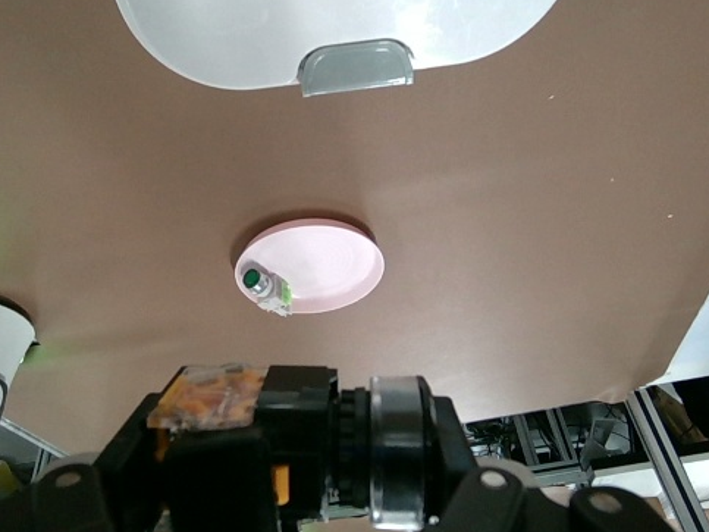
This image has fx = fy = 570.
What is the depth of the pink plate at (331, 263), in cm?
70.1
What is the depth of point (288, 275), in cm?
72.6
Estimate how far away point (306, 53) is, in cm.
31.0
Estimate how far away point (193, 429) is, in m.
0.129
